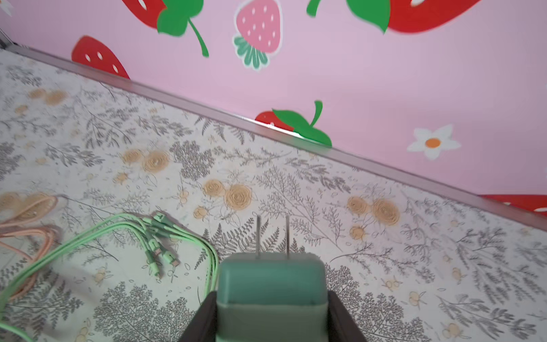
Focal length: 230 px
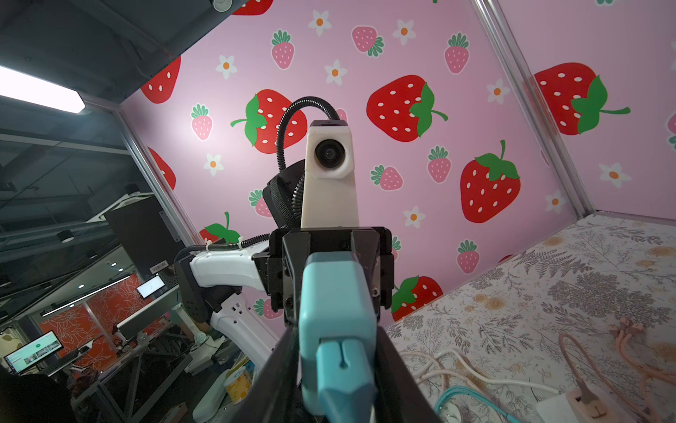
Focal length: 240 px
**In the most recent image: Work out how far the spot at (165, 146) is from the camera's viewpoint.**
71.8 cm

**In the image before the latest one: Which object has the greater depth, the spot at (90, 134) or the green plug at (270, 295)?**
the spot at (90, 134)

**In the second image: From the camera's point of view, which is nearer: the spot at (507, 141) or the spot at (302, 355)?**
the spot at (302, 355)

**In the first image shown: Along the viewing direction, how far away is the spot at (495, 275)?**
29.0 cm

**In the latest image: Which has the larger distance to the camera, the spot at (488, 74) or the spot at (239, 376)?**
the spot at (239, 376)

